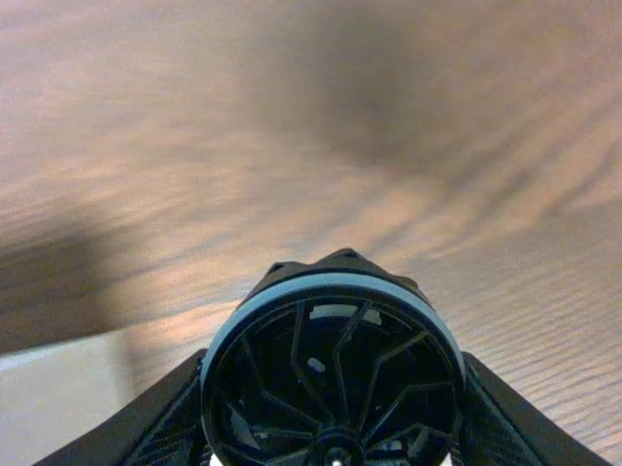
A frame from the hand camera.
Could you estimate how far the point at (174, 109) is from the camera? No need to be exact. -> Depth: 26 cm.
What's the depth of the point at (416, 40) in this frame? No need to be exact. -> 24 cm or so.
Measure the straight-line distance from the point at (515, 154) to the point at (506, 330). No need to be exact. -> ~10 cm
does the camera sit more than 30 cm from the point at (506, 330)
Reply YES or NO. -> NO.
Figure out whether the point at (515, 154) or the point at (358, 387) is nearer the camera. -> The nearer one is the point at (358, 387).
